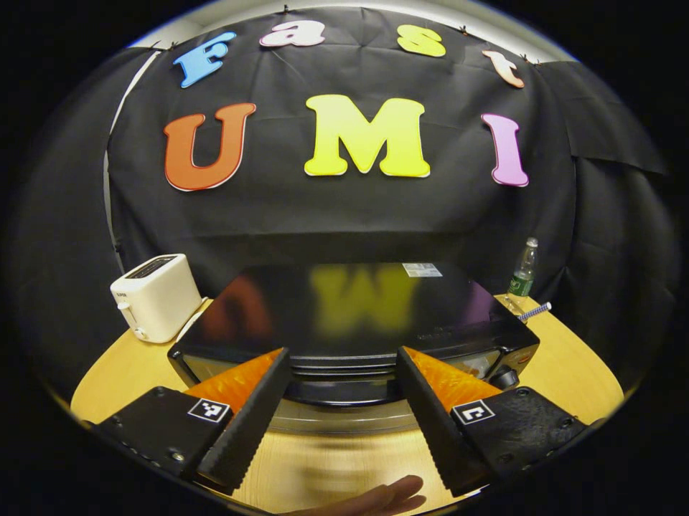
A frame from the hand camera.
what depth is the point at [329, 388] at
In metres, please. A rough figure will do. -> I'd say 0.14 m.
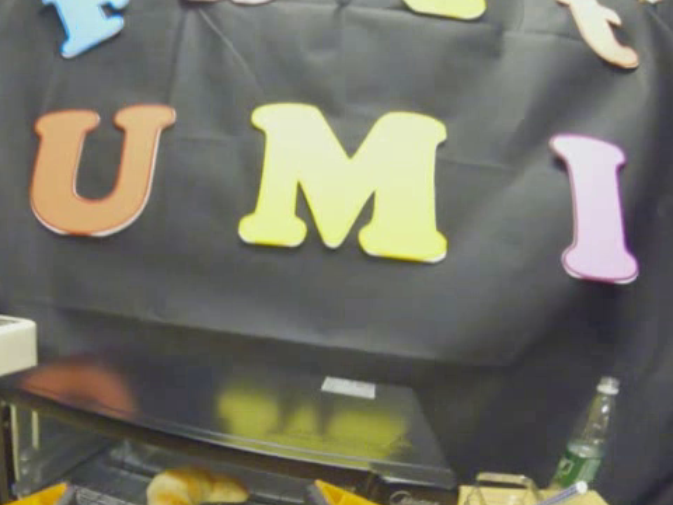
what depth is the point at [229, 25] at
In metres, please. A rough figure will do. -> I'd say 0.90 m.
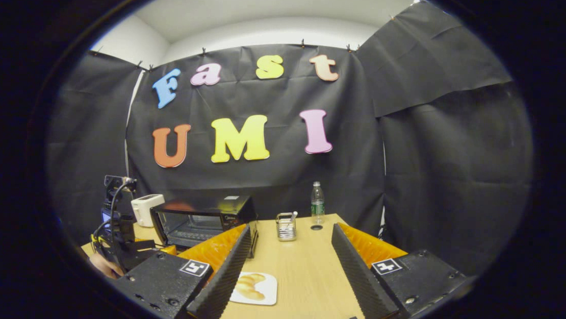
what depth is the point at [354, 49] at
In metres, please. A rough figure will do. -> I'd say 1.04 m.
